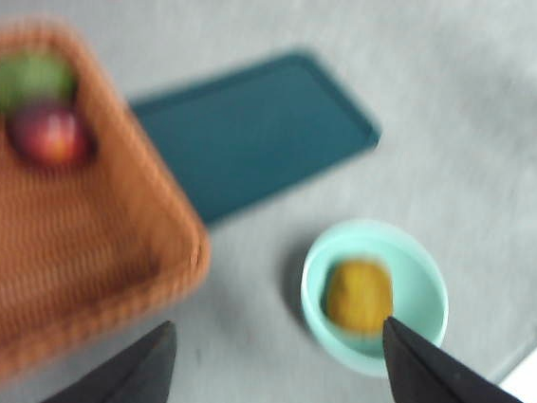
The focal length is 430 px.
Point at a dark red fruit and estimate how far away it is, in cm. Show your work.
Pixel: (49, 135)
Opposite edges: (51, 101), (51, 167)
Size in the image = 167 - 101 = 66 px
True size ≈ 5.1 cm
Depth = focal length * true size / size in the image = 430 * 5.1 / 66 = 33.2 cm
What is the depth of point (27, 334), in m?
0.314
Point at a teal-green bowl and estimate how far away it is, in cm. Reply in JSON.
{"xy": [420, 307], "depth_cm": 36.7}
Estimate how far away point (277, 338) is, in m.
0.362
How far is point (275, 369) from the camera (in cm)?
35.0
